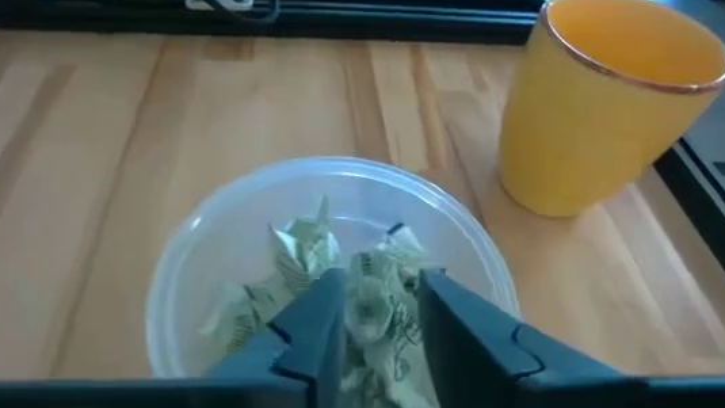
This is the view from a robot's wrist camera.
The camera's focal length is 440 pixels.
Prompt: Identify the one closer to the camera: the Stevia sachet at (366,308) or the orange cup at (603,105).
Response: The Stevia sachet, it seems.

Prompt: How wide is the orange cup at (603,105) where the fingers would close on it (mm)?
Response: Close to 80 millimeters.

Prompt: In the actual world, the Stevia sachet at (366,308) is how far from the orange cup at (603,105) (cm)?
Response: They're about 14.2 centimeters apart.

